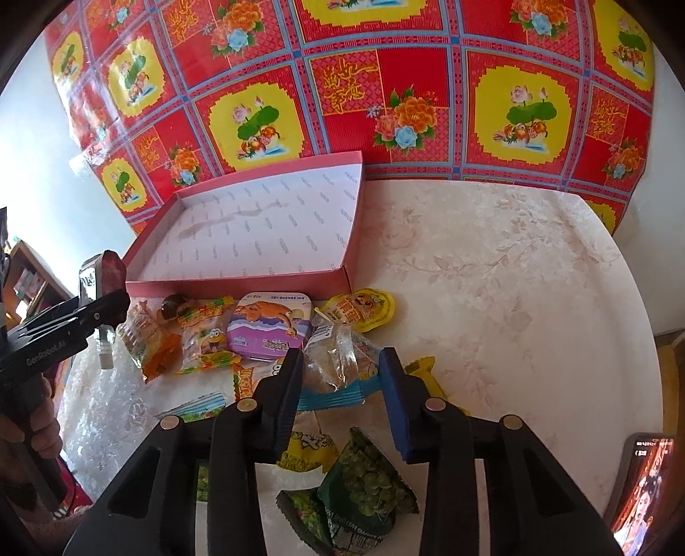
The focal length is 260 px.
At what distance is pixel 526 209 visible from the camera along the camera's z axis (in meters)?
0.204

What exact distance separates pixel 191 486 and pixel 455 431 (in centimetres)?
7.8

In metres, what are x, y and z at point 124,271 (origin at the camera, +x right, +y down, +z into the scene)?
(-0.178, -0.011, 0.158)

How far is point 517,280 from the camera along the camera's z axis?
0.160 m

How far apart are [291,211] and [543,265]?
23.8cm

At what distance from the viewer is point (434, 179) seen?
26.6cm

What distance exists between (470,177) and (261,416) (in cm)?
29.5

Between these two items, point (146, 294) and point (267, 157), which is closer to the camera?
point (146, 294)

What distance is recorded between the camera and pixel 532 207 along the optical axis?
205mm

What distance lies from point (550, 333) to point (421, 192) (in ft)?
0.585

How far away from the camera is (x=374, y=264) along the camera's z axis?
0.195m

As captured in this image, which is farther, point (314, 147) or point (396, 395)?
point (314, 147)

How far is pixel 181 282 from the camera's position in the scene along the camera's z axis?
182mm

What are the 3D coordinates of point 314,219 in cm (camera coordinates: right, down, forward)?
(-2.7, -6.3, 24.1)

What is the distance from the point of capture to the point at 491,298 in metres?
0.157

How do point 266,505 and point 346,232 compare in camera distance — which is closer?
point 266,505

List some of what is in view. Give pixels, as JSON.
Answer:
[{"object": "crinkly clear packet", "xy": [338, 364]}]

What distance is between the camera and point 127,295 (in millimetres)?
156
